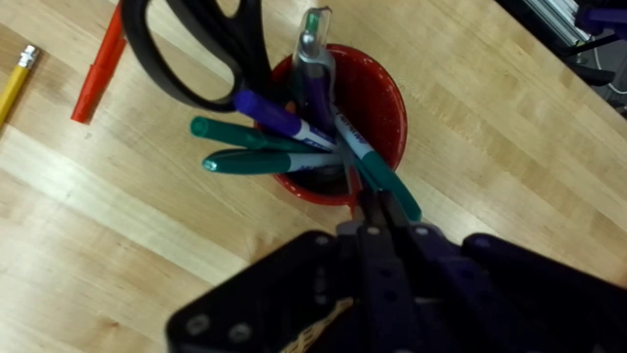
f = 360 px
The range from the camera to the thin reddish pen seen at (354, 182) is 19.9 cm.
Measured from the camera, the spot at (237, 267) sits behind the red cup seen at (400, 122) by 5.6 cm.
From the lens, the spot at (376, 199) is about 15.7 cm away.
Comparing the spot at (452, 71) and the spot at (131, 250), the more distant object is the spot at (452, 71).
